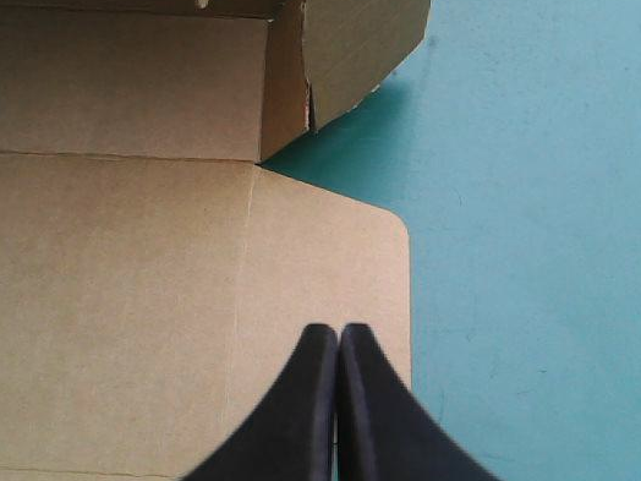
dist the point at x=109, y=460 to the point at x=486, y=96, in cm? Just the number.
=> 31.1
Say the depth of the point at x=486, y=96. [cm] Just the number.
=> 39.7
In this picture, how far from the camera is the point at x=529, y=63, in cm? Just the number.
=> 40.6
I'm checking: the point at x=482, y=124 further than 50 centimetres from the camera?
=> Nope.
